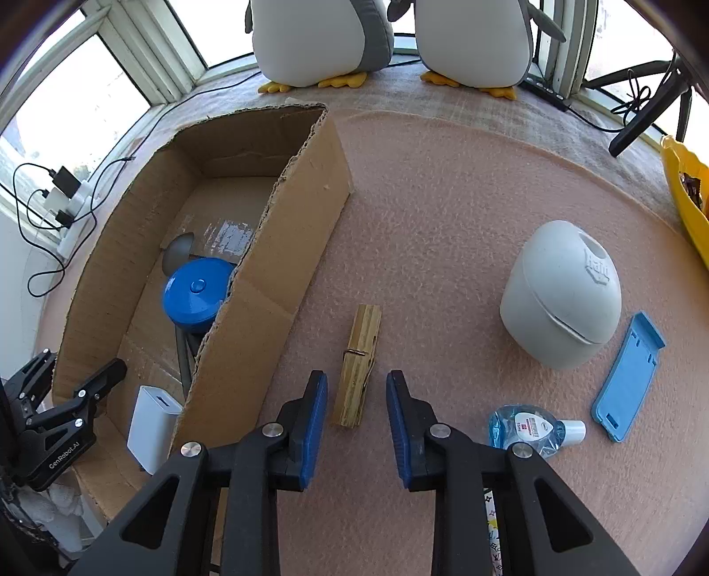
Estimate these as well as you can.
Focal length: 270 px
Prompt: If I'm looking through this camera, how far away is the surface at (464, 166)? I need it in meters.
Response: 0.165

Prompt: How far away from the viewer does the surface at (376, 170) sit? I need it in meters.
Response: 0.176

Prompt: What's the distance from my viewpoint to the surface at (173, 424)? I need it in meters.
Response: 0.119

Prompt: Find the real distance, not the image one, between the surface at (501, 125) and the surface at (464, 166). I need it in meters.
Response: 0.082

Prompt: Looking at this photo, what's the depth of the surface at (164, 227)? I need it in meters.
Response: 0.191

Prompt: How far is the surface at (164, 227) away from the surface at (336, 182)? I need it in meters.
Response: 0.166

